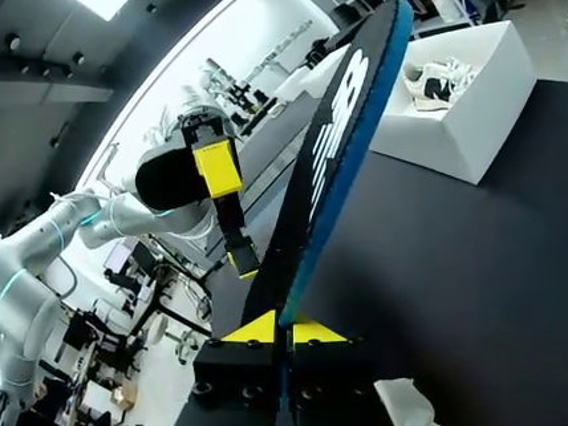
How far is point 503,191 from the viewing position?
1.052ft

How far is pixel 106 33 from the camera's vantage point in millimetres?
2759

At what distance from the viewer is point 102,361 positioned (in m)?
3.45

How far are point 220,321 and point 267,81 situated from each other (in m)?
4.03

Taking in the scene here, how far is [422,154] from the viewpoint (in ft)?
1.50

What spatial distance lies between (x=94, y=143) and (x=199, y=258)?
141.75 inches

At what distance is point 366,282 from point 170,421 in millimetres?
2619

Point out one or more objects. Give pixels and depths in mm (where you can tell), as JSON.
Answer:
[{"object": "insole", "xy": [339, 136]}, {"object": "shoebox", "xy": [465, 136], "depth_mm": 330}]

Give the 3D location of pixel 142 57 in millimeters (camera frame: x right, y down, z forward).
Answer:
(-2358, -2577, 3680)

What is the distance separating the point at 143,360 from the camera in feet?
11.14

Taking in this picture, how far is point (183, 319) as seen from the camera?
5.721ft

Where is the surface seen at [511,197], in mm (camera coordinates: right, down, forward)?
(329, -22, 304)

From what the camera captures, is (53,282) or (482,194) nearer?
(482,194)

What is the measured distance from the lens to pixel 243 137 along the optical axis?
403.5cm

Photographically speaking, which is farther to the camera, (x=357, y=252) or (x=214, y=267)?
(x=214, y=267)

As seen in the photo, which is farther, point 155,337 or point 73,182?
point 73,182

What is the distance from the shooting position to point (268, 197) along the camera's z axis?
1.20 m

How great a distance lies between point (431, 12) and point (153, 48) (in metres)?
4.41
